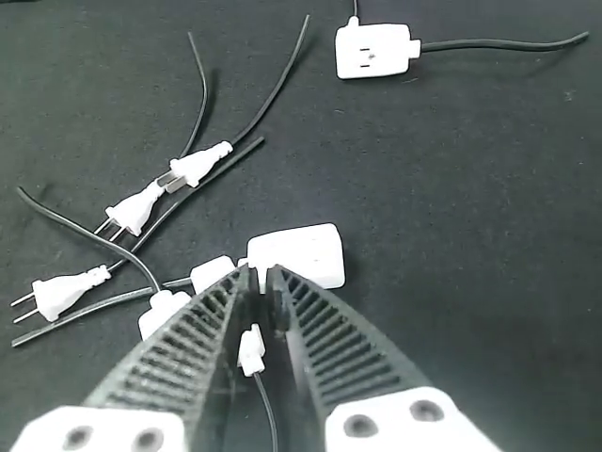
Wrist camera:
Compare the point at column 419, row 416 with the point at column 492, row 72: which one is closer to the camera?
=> point at column 419, row 416
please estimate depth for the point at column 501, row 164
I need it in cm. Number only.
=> 25.2
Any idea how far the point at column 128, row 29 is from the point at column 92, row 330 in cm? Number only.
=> 26.8
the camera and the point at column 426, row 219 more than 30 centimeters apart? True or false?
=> False.
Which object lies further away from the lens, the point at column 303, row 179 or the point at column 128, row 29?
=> point at column 128, row 29
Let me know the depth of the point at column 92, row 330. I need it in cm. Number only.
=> 23.3
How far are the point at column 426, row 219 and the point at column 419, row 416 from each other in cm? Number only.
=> 17.2
